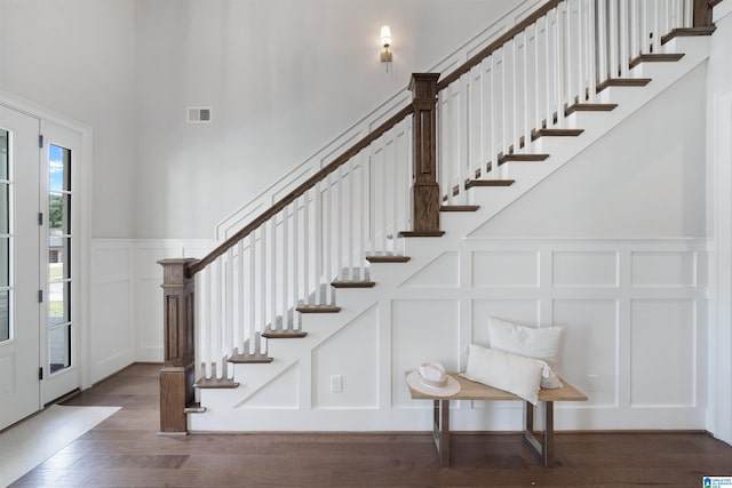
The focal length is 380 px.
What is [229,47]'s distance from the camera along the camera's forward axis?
4172 mm

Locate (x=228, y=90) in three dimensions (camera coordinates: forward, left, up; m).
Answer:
(4.20, 1.52, 1.69)

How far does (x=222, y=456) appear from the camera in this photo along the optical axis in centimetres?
244

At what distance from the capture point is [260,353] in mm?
2766

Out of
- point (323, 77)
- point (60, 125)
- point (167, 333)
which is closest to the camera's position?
point (167, 333)

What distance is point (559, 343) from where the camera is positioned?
101 inches

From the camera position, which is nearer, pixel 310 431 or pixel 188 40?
pixel 310 431

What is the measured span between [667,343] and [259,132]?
4.14 m

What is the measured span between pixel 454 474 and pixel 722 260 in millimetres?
2325

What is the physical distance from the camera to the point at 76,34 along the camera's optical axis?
3420mm

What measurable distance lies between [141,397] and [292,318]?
173cm

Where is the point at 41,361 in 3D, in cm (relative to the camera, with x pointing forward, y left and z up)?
(308, 262, -95)

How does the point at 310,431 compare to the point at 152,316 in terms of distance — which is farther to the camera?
the point at 152,316

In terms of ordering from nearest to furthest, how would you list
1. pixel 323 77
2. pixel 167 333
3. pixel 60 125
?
1. pixel 167 333
2. pixel 60 125
3. pixel 323 77

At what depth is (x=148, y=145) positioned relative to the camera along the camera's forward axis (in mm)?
4230

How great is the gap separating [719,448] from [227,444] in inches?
129

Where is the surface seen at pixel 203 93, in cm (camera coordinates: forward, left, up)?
(420, 180, 167)

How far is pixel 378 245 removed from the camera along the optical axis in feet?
10.7

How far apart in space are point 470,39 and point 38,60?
392 centimetres

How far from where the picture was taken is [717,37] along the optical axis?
265cm

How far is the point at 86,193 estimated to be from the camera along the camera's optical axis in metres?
3.54

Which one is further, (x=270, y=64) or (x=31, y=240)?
(x=270, y=64)

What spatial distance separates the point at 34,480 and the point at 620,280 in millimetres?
3914
